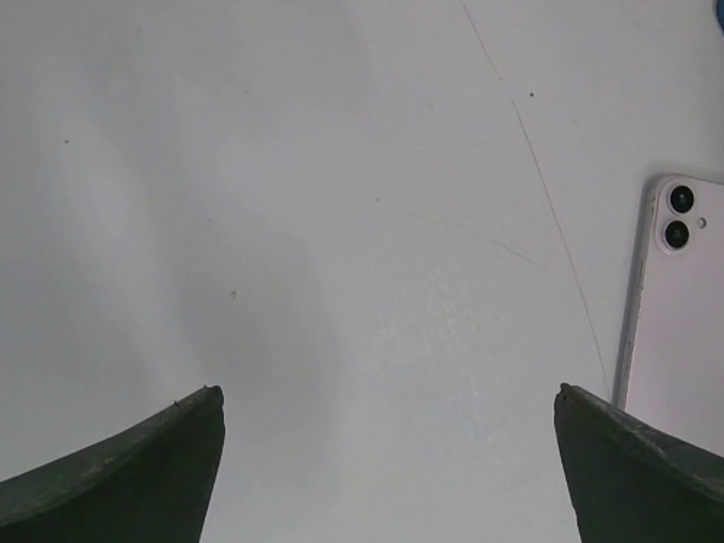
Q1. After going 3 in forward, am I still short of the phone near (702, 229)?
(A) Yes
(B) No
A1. (A) Yes

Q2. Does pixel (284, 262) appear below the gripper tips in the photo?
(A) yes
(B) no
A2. (B) no

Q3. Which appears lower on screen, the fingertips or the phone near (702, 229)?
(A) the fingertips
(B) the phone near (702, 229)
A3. (A) the fingertips

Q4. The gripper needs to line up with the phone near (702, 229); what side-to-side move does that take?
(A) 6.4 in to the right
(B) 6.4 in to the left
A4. (A) 6.4 in to the right

